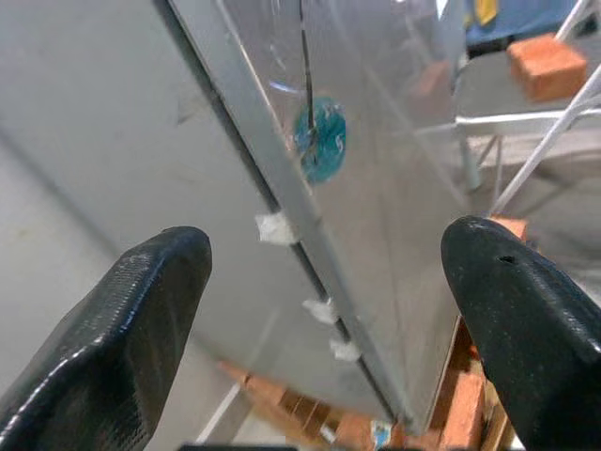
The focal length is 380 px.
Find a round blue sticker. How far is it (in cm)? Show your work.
Pixel: (319, 141)
Opposite edges: (319, 97), (319, 182)
Size in pixels = 182 - 97 = 85 px
Real size ≈ 7.3 cm
Depth = focal length · real size / size in pixels = 380 · 7.3 / 85 = 32.6 cm
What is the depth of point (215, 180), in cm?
33.6
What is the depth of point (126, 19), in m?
0.251
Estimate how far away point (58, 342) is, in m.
0.057
